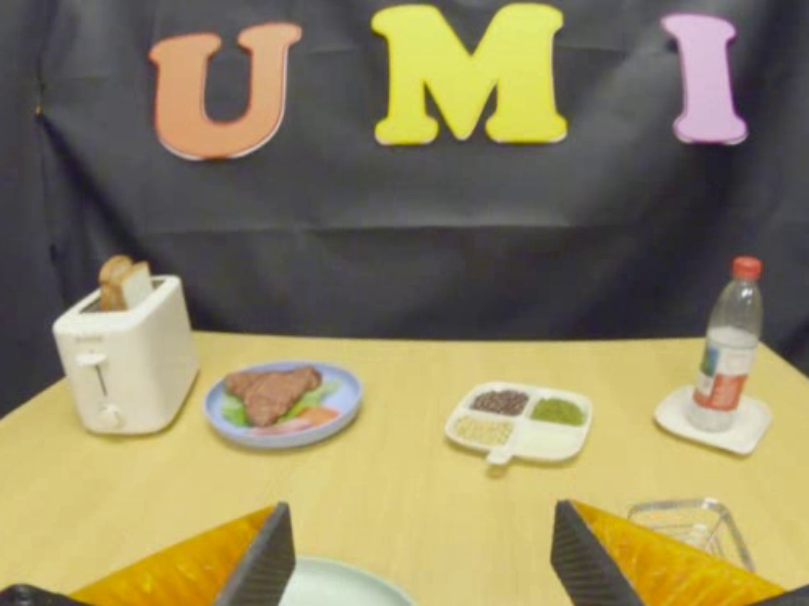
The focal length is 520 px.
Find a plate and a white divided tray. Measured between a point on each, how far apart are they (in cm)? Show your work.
Plate: at (336, 601), depth: about 29.1 cm
White divided tray: at (539, 439), depth: about 51.6 cm
Difference in the image plane: about 18.8 cm
Depth difference = 51.6 - 29.1 = 22.5 cm
Total distance = sqrt(difference in the image plane^2 + depth difference^2) = sqrt(18.8^2 + 22.5^2) = 29.3 cm
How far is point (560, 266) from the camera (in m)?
0.925
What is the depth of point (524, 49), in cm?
83.2
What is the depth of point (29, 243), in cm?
81.2
